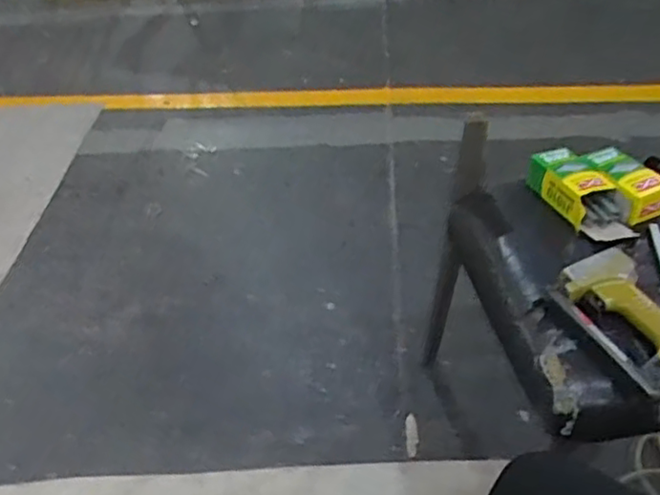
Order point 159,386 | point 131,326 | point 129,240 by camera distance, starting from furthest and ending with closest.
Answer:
point 129,240, point 131,326, point 159,386

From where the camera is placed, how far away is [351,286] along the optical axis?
5.053 ft

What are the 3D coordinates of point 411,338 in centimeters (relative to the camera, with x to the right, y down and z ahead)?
(17.7, 20.0, 144.7)

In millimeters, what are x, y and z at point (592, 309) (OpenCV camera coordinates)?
(314, 74, 800)

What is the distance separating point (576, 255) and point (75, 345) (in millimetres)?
1095

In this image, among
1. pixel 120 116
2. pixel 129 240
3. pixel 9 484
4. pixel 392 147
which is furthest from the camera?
pixel 120 116

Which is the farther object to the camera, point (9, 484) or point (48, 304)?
point (48, 304)

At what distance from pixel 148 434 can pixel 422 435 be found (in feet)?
1.73

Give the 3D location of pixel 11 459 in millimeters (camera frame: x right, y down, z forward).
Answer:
(-625, 416, 1254)

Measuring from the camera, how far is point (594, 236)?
3.062ft

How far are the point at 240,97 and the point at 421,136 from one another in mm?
758

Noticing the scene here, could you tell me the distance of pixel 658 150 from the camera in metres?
2.00

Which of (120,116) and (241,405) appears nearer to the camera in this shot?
(241,405)

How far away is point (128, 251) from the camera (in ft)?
5.60

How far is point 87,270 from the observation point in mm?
1647

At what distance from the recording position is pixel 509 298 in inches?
34.33

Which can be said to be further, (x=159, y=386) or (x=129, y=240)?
(x=129, y=240)

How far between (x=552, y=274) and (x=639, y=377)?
20.6cm

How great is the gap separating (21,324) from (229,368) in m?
0.54

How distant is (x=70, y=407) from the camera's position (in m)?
1.35

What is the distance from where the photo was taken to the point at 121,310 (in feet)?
5.03

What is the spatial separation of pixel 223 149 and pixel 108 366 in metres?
0.91

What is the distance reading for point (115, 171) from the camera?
6.442ft
